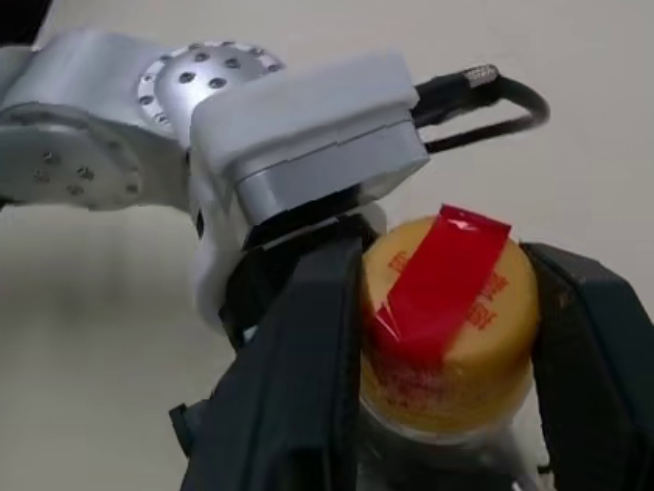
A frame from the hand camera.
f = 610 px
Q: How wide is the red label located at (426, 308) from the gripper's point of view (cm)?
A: 1.1 cm.
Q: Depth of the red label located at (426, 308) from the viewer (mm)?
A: 86 mm.
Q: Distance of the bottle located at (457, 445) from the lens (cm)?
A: 10.0 cm.
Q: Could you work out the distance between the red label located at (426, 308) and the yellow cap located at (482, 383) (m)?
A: 0.013 m.
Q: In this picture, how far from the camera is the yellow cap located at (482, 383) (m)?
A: 0.084 m.
